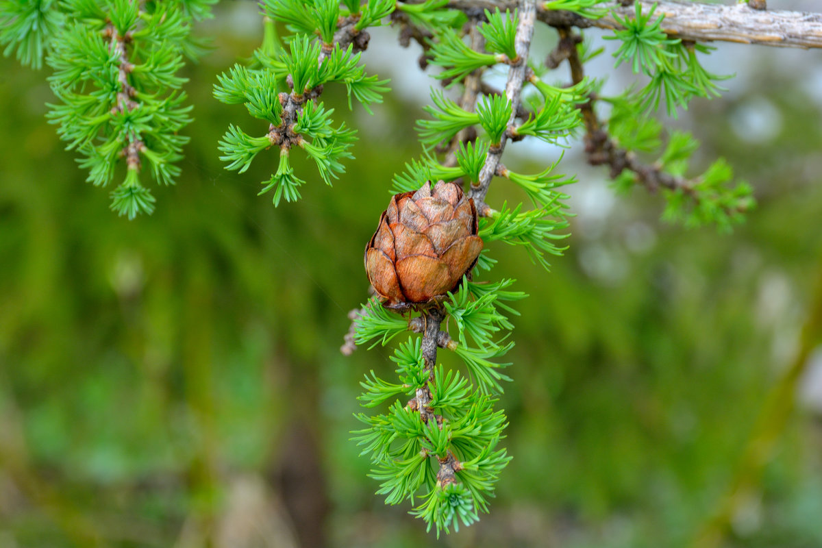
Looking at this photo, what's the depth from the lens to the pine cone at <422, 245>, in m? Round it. 0.15
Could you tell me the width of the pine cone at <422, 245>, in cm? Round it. 2
